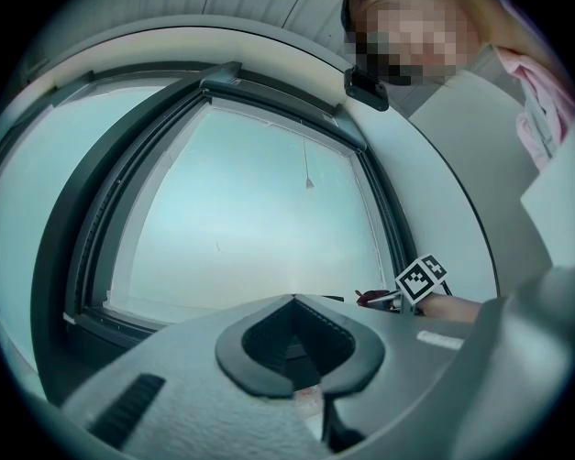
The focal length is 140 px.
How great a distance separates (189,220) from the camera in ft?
0.874

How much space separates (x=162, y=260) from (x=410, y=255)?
2.332 ft

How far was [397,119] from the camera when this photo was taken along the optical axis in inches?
19.20

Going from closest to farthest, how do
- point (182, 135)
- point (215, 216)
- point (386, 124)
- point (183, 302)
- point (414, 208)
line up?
point (183, 302), point (215, 216), point (182, 135), point (414, 208), point (386, 124)

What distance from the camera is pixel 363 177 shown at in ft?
1.943

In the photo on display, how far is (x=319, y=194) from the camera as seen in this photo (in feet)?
1.513

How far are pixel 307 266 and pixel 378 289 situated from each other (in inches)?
11.87

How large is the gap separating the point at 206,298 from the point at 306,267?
9.11 inches

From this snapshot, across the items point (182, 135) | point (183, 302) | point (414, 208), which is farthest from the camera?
point (414, 208)

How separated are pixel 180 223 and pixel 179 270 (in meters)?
0.101

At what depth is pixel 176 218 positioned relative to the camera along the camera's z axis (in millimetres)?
256

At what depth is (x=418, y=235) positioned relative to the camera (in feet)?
1.340

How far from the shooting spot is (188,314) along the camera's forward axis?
0.201m

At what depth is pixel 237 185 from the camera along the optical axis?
0.347m

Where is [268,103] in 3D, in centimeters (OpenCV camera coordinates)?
(-7.9, -50.6, 43.6)

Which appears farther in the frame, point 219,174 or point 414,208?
point 414,208

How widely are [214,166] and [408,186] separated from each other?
72.7 centimetres

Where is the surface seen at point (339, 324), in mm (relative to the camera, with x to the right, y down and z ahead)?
(28, 51, 63)

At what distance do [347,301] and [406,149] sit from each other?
0.695m

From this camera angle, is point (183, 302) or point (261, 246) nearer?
point (183, 302)

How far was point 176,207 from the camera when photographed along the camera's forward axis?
26.3 cm

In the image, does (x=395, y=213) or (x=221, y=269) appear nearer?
(x=221, y=269)

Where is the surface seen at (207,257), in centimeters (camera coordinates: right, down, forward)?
(-16.1, 5.5, 25.7)
